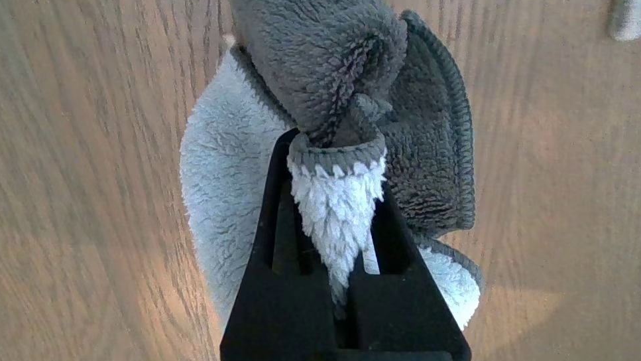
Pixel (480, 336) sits 32.3 centimeters from the camera.
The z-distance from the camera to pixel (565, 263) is 28.7 centimeters.
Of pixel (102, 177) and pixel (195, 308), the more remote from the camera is pixel (195, 308).
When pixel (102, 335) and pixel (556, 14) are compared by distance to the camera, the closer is pixel (556, 14).
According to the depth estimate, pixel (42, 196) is 24.3 centimeters from the camera.
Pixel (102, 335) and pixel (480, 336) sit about 27.4 centimeters from each other.
